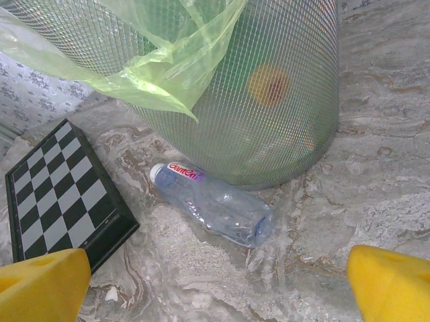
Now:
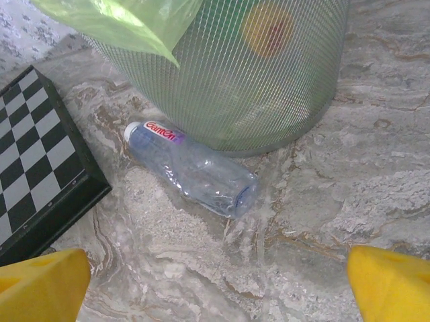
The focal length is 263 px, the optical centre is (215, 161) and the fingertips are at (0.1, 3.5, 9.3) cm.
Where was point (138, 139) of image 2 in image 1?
[163, 179]
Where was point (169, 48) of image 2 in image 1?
[189, 108]
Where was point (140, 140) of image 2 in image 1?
[164, 180]
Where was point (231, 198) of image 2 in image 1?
[250, 229]
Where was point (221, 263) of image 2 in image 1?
[245, 292]
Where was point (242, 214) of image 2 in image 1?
[262, 243]
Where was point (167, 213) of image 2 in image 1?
[191, 246]
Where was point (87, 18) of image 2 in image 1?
[126, 92]
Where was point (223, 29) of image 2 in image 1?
[232, 89]
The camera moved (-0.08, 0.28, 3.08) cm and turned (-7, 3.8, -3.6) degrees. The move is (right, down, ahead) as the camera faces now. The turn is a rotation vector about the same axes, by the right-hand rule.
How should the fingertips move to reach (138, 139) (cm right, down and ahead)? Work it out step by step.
Same point in image 1: (163, 179)
Lens distortion: small
Corrected for the turn = (163, 179) rotated by (7, -3.8, 3.6) degrees = (145, 143)
Parallax in x = 145 - 138 = 7 px, too small to triangulate
Depth by eye ≈ 30.6 cm
Right of the camera = (x - centre x) * depth / focal length = (138 - 215) * 30.6 / 263 = -9.0 cm
Down from the camera = (y - centre y) * depth / focal length = (139 - 161) * 30.6 / 263 = -2.6 cm
Offset = (right, down, depth) - fingertips = (-9.0, -2.6, 30.6) - (0.1, 3.5, 9.3) = (-9.1, -6.1, 21.3) cm
Between the fingers? no
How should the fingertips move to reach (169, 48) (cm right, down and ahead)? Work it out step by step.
Same point in image 1: (189, 108)
Lens distortion: small
Corrected for the turn = (189, 108) rotated by (7, -3.8, 3.6) degrees = (175, 71)
Parallax in y = 71 - 48 = 23 px
Pixels from centre = 71 - 161 = -90 px
Depth = (focal length * move down - pixels from centre * move ahead) / parallax = (263 * 0.28 - (-90) * 3.08) / 23 = (73.64 - (-277.2)) / 23 = 350.84 / 23 = 15.3 cm
Right of the camera = (x - centre x) * depth / focal length = (169 - 215) * 15.3 / 263 = -2.7 cm
Down from the camera = (y - centre y) * depth / focal length = (48 - 161) * 15.3 / 263 = -6.6 cm
Offset = (right, down, depth) - fingertips = (-2.7, -6.6, 15.3) - (0.1, 3.5, 9.3) = (-2.8, -10.1, 6.0) cm
Between the fingers? no
